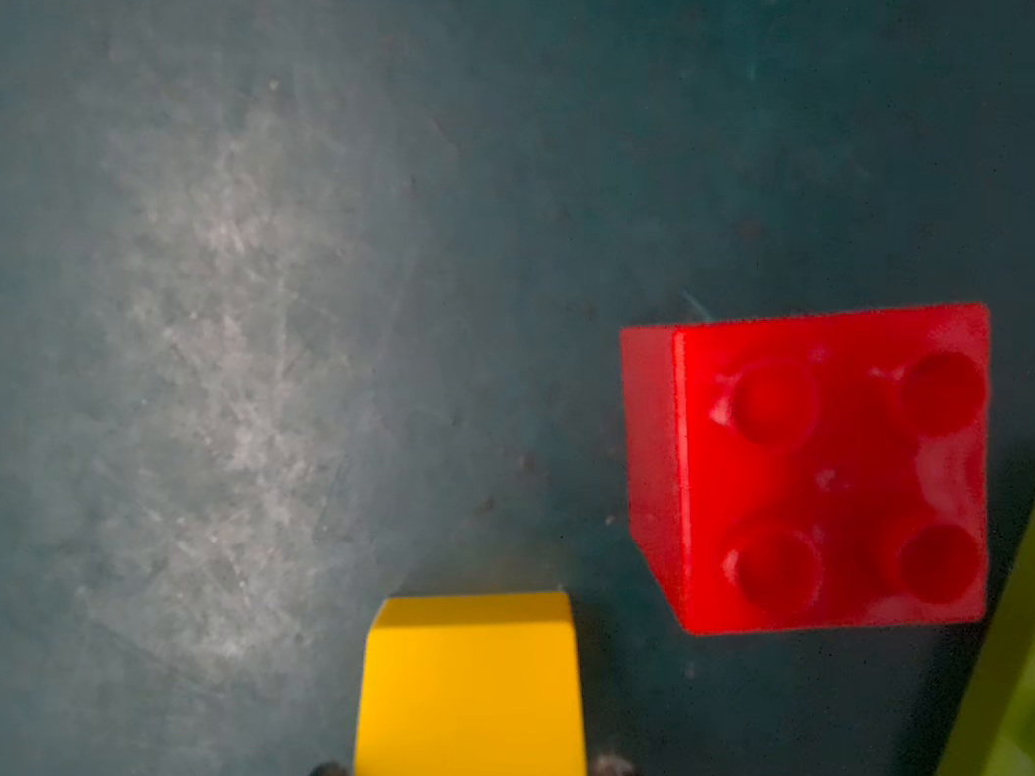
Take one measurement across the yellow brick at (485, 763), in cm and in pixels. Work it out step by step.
Actual size ≈ 2.9 cm
Endpoints: (355, 767), (585, 760)
Apparent size = √((585 − 355)² + (767 − 760)²) = 230 px
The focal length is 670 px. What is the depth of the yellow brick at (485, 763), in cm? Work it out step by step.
Depth = focal length × actual size / apparent size = 670 × 2.9 / 230 = 8.4 cm
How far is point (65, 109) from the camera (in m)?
0.112
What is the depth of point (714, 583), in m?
0.072
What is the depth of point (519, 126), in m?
0.108
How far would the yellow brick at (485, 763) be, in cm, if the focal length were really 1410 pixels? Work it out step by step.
Depth = focal length × actual size / apparent size = 1410 × 2.9 / 230 = 17.8 cm
